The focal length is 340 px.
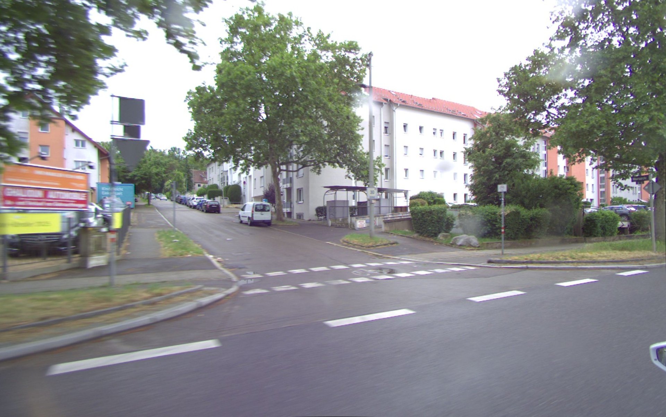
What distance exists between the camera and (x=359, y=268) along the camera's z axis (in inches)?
407

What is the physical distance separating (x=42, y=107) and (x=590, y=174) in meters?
80.6

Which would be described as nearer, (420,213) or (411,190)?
(420,213)

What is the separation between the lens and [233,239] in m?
17.0

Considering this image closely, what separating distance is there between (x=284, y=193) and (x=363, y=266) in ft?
99.7

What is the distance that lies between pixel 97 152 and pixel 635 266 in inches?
2110

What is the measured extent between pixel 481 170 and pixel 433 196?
33.5ft

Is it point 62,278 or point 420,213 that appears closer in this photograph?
point 62,278

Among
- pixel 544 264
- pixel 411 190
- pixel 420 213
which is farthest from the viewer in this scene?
pixel 411 190

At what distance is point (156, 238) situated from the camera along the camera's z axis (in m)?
15.9

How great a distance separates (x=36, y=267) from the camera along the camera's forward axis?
29.4ft

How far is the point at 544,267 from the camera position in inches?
391

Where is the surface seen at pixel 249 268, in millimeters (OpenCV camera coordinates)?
(-2686, 1700, 10633)

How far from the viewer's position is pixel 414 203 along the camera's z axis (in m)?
22.0

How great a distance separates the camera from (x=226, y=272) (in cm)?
966

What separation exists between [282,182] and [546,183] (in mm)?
26689

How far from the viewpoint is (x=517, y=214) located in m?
18.7

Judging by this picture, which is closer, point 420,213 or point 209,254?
point 209,254

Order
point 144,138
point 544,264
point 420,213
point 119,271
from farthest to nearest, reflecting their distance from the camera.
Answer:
point 420,213 → point 544,264 → point 119,271 → point 144,138

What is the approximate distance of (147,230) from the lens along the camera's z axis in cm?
1962

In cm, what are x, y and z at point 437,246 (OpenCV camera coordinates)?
(483, 162, 1618)

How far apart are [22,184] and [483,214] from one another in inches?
763

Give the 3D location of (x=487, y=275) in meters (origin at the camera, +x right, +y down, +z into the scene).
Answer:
(3.88, 1.59, 8.72)
